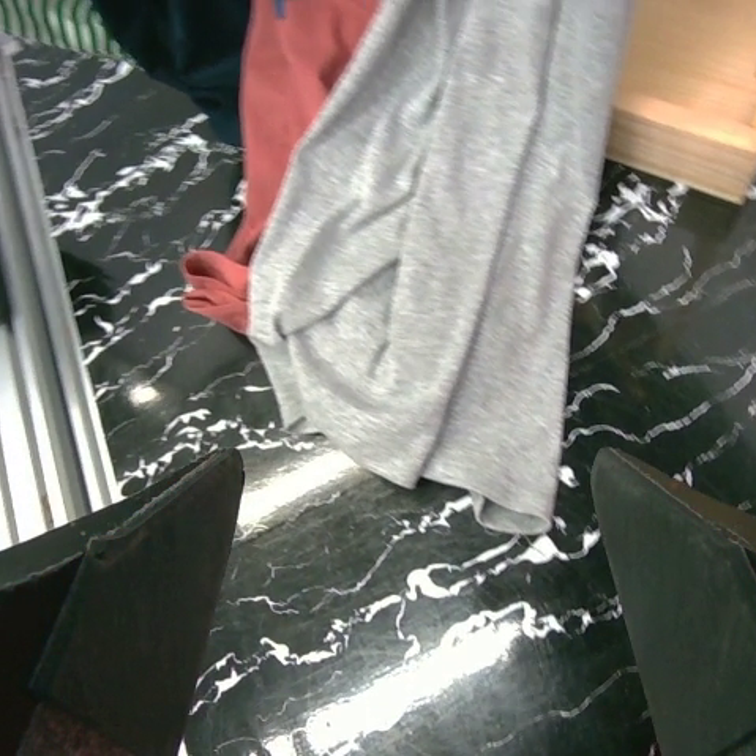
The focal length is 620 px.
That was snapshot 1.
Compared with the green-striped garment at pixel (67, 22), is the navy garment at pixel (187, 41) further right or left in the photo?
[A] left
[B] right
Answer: B
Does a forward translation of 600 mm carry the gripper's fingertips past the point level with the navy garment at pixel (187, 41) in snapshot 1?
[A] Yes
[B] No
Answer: A
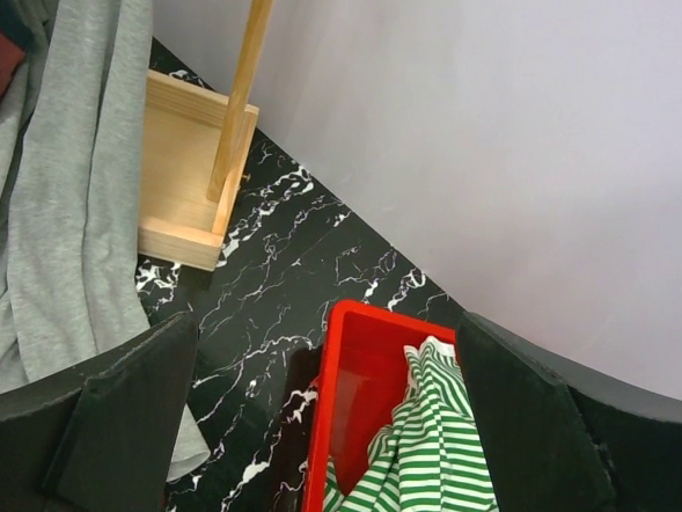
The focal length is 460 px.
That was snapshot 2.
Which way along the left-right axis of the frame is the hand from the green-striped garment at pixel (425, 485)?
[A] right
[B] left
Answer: B
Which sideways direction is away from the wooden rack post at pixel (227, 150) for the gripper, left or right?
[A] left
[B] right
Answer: B
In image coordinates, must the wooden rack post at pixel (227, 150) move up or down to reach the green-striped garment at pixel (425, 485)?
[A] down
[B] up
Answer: A
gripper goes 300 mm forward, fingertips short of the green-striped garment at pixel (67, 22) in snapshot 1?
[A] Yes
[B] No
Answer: A
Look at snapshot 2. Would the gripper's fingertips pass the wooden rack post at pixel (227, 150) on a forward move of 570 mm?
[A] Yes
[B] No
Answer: A
